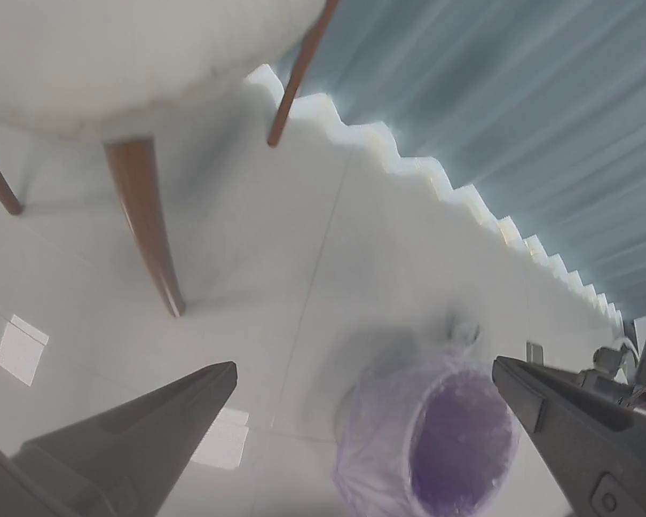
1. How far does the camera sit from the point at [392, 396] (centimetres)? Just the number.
33.1
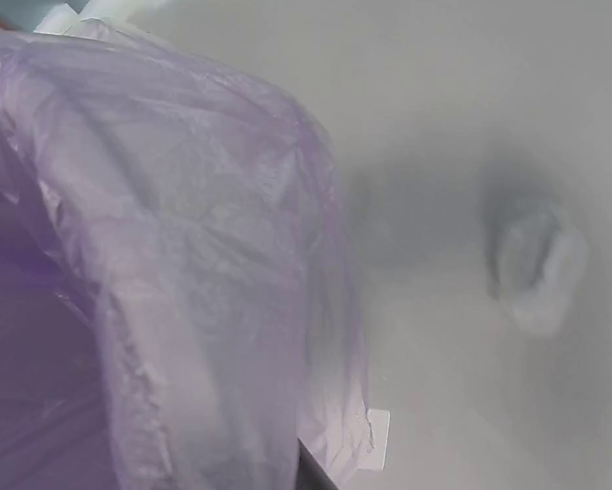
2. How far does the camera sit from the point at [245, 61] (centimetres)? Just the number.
39.8
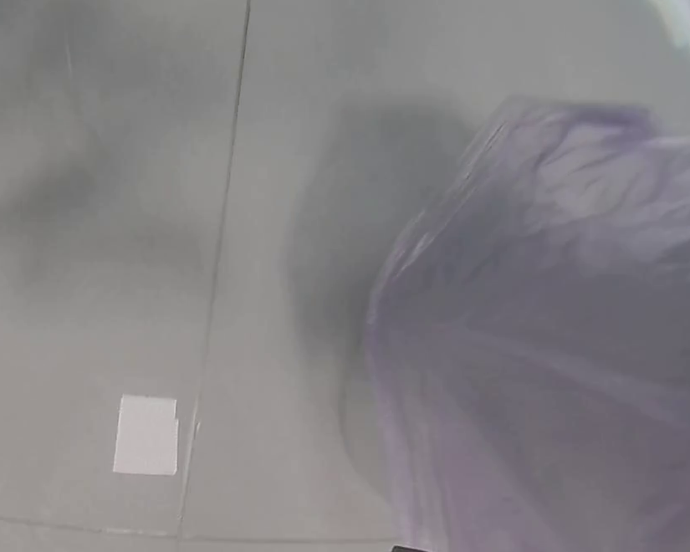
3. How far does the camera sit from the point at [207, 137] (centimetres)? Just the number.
26.2
